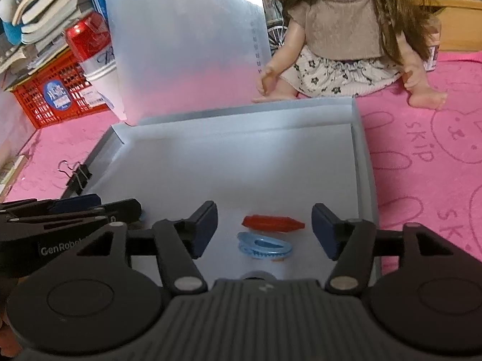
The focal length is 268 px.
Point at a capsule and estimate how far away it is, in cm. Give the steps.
Location: (272, 223)
Edges: (242, 222), (304, 226)
Size in the image = √((304 - 242)² + (226 - 222)²) = 62 px
True size ≈ 4.6 cm
Distance = focal length × true size / size in the image = 268 × 4.6 / 62 = 19.9 cm
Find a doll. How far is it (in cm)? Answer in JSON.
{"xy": [345, 33], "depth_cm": 26.7}
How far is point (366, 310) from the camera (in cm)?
4.8
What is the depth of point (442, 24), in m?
0.292
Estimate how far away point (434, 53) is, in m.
0.281
